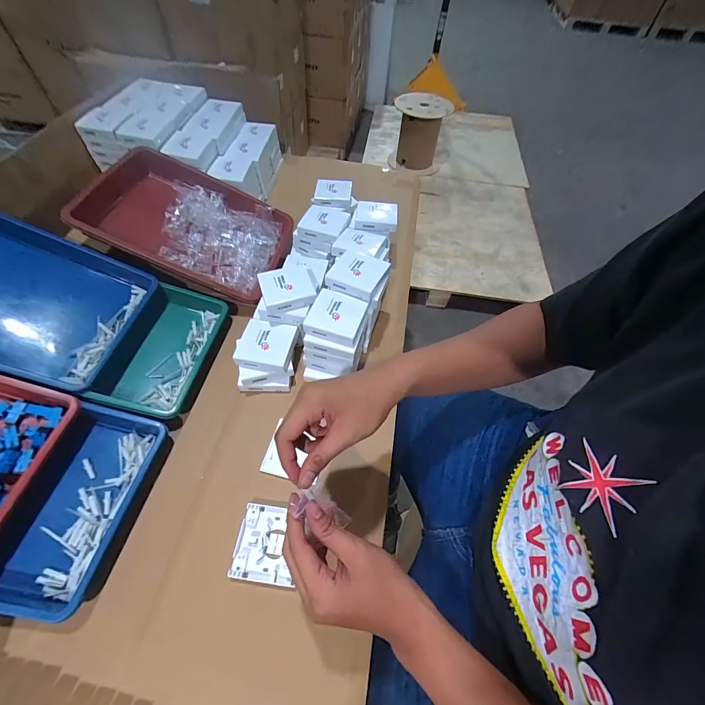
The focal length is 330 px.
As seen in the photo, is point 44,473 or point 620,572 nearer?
point 620,572

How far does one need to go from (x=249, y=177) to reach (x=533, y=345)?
2.275 feet

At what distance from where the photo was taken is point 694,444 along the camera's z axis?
202mm

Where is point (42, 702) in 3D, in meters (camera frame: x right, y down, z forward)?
(-0.328, 0.371, 0.351)

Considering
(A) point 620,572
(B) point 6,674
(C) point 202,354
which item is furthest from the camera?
(C) point 202,354

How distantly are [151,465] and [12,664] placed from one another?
23.0 centimetres

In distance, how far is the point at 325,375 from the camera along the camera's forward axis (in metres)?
0.57

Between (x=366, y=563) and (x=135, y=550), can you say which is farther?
(x=135, y=550)

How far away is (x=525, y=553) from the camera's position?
0.31 meters

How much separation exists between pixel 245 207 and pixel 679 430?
2.521ft

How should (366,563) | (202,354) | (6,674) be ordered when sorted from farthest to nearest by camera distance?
(202,354), (6,674), (366,563)

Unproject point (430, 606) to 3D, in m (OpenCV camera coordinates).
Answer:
(0.070, 0.227, 0.296)

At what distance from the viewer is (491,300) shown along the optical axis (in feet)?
5.25

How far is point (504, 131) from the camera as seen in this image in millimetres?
2057

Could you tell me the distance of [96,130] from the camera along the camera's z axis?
660 millimetres

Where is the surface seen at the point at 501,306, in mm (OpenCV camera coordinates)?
(727, -226, 1621)

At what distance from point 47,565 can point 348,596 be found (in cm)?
39.7

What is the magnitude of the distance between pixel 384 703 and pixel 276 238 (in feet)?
2.54

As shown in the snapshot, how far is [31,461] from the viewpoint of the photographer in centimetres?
43.1

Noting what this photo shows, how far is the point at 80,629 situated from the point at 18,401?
29.9 cm

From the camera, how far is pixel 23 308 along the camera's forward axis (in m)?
0.51

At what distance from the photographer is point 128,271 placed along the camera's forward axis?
58.2 centimetres
